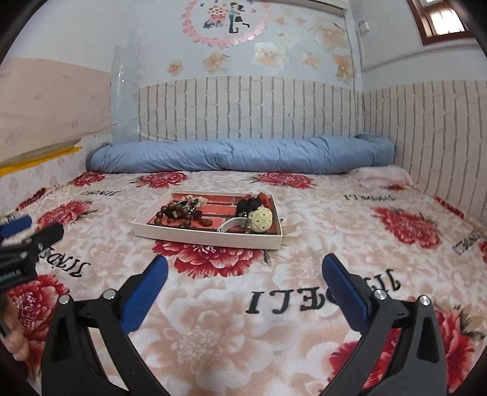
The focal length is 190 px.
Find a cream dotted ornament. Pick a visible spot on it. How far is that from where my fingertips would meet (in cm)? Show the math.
Where the fingertips would meet: pixel (245, 251), depth ≈ 12.9 cm
Cream dotted ornament: pixel (261, 217), depth ≈ 42.2 cm
Forward = object depth − fingertip depth = 42.2 − 12.9 = 29.3 cm
Right of the fingertips ≈ 3.7 cm
Down from the fingertips ≈ 0.4 cm
Straight-line distance = √(forward² + right² + down²) = √(29.3² + 3.7² + 0.4²) = 29.5 cm
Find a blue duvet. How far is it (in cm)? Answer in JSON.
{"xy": [322, 154], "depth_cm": 93.3}
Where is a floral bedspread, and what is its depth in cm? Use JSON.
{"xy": [236, 322], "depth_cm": 20.8}
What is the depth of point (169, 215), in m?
0.458
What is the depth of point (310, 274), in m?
0.300
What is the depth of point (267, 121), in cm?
129.2
